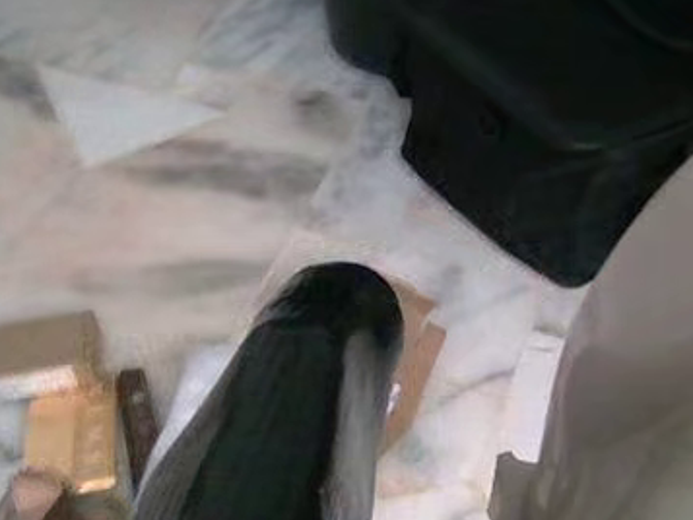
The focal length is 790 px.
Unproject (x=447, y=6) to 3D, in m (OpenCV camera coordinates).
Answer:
(0.119, -0.292, 0.899)

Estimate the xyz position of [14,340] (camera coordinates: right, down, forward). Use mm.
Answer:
(-338, 84, 850)

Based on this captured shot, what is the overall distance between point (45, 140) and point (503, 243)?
62.4 cm

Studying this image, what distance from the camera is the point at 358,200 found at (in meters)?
1.028

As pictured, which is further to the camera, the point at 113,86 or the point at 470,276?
the point at 113,86

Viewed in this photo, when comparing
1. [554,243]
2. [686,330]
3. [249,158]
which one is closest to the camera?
[686,330]

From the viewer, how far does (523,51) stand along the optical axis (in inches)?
33.59

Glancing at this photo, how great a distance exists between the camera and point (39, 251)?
3.208 ft

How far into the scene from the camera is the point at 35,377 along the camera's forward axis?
82.5 cm

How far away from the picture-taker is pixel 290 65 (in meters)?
1.209

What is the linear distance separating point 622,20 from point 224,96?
0.566 metres

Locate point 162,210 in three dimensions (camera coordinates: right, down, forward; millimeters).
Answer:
(-226, -61, 1018)

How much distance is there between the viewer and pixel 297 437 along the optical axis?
66mm

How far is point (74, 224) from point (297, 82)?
38.5cm

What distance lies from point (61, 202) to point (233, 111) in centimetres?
26.6

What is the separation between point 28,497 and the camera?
29.50 inches

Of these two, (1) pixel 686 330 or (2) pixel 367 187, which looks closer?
(1) pixel 686 330

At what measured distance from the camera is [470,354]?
34.50 inches

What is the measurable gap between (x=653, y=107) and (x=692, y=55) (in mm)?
120

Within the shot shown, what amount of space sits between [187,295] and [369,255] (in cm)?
22.1

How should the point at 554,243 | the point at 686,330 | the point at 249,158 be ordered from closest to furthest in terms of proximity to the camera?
the point at 686,330 → the point at 554,243 → the point at 249,158

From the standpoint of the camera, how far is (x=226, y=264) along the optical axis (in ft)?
3.155
